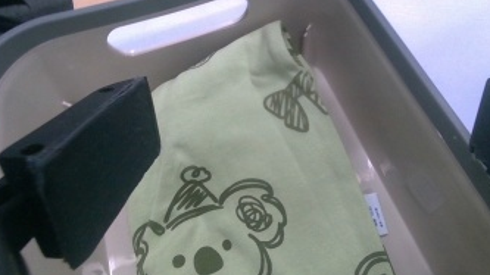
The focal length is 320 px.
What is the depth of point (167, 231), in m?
0.163
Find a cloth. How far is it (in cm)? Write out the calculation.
Pixel: (261, 163)
Opposite edges: (133, 235), (346, 153)
Size in pixels = √((346 − 133)² + (235 − 153)²) = 228 px
True size ≈ 12.0 cm
Distance from the camera = focal length × true size ÷ size in pixels = 320 × 12.0 ÷ 228 = 16.8 cm
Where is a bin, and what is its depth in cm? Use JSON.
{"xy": [377, 33], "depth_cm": 16.1}
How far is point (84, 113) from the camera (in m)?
0.067
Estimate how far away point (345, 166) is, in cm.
17.5
